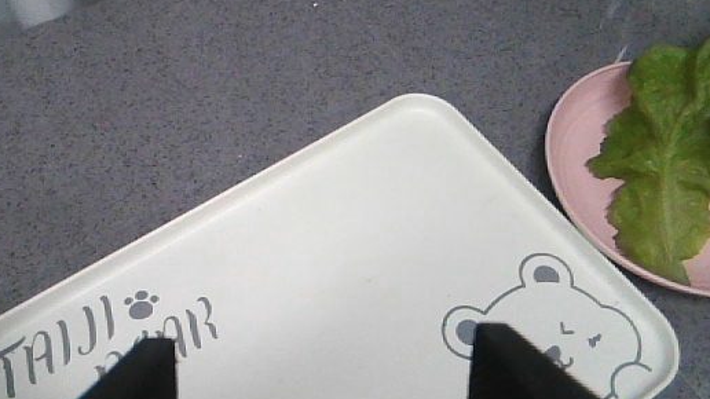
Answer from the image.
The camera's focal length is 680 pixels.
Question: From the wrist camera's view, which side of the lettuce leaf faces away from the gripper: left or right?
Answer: Right

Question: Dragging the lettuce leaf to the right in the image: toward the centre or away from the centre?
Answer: Away from the centre

